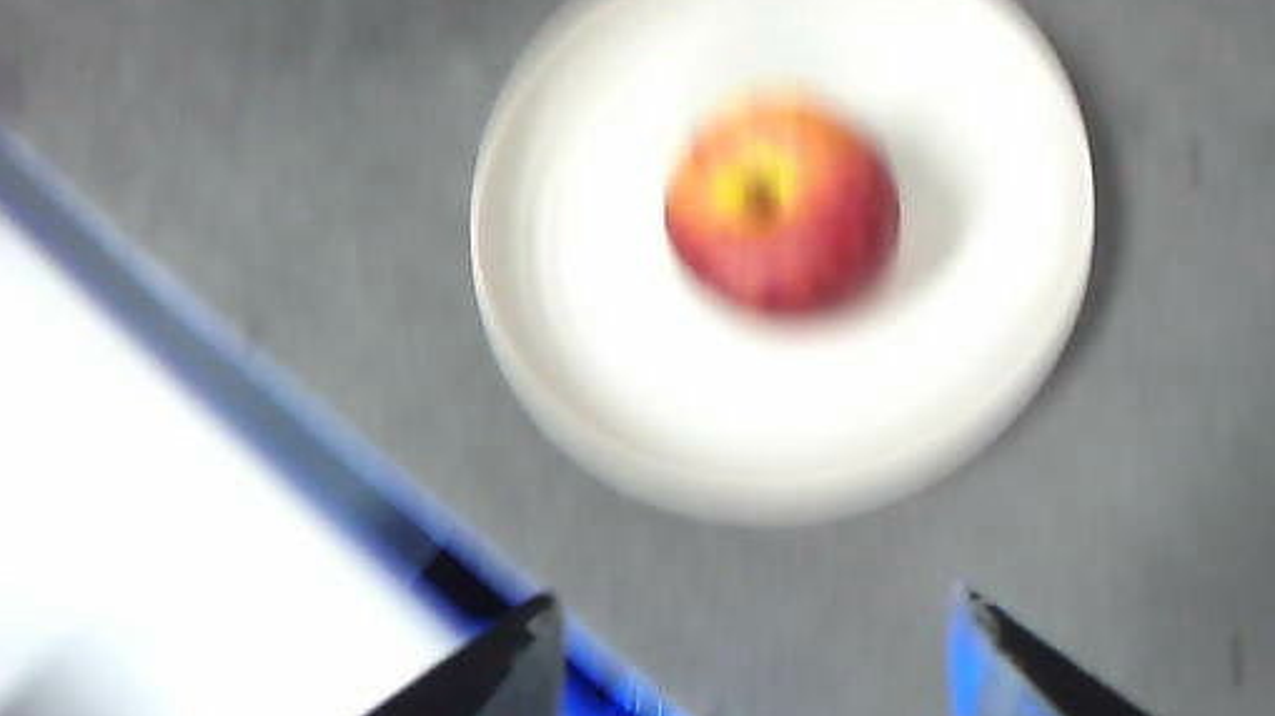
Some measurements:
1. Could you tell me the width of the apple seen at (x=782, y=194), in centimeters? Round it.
7 centimeters
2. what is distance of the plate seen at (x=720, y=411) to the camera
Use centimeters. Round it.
37 centimeters
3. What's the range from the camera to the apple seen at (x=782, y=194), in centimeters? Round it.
32 centimeters
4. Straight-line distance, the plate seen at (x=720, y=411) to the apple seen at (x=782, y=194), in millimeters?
84 millimeters
